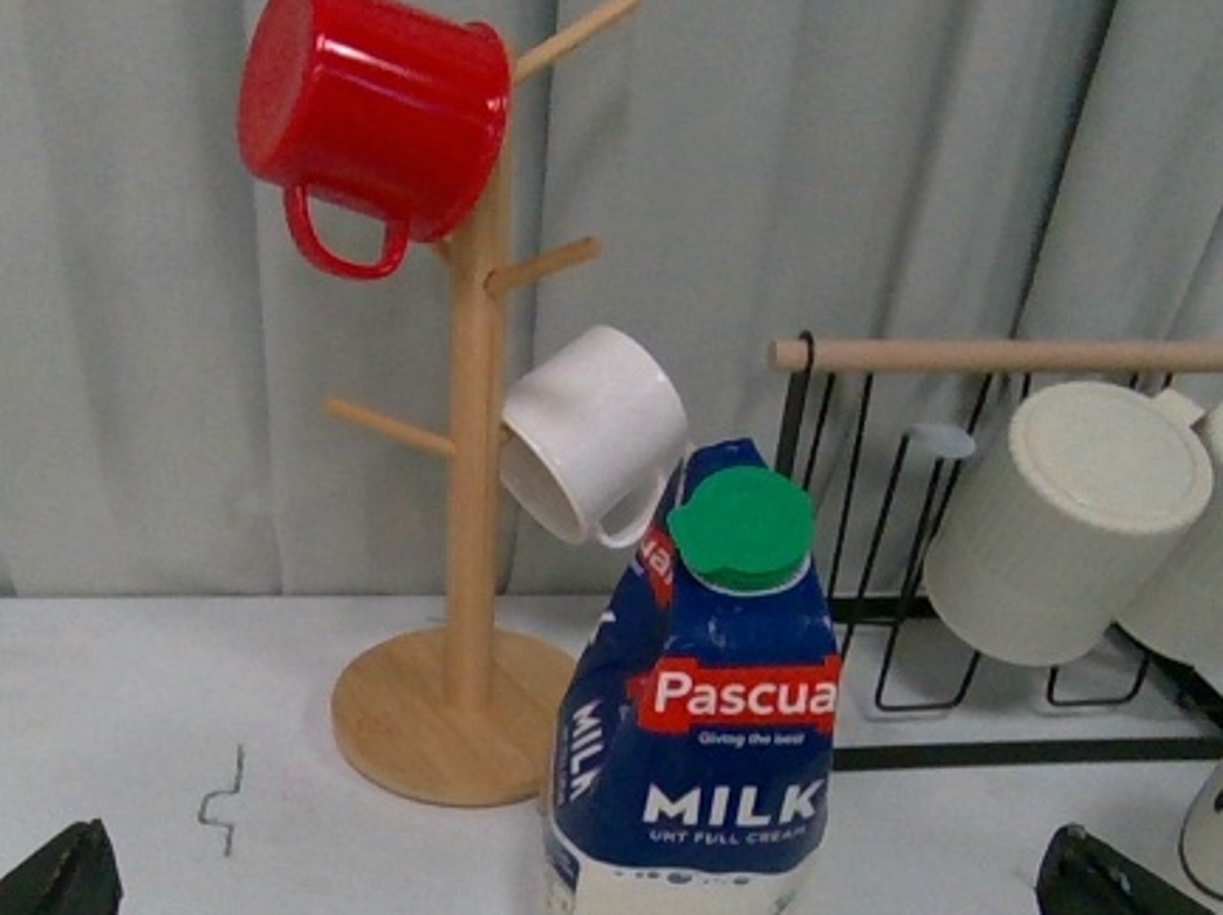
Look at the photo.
How much distance separates the camera from the cup at x=377, y=100? (Unit: m) About 0.34m.
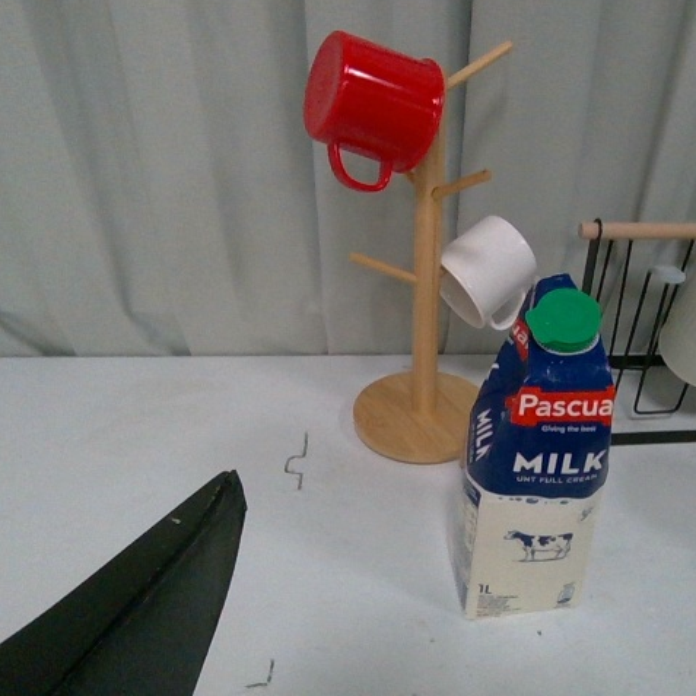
How much distance separates the camera from the cup at x=375, y=98? (Unit: m) About 0.34m.
